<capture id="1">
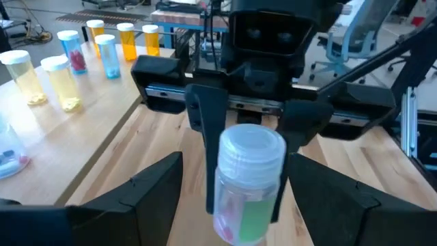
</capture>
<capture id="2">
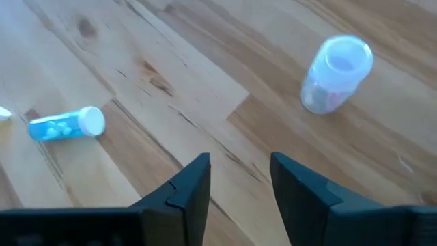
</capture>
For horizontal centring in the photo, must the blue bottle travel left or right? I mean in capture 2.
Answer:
Right.
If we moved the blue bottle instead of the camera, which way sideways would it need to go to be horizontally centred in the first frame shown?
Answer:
Right.
